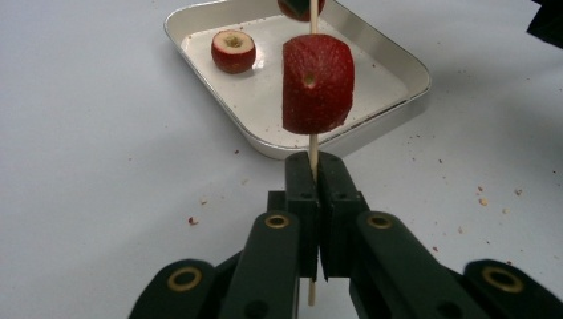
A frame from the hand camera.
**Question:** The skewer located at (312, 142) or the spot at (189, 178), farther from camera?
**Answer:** the spot at (189, 178)

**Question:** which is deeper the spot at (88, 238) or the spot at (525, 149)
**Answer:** the spot at (525, 149)

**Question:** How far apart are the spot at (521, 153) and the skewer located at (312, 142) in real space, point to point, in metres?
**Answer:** 0.188 m

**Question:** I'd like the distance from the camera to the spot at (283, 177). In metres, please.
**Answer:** 0.155 m

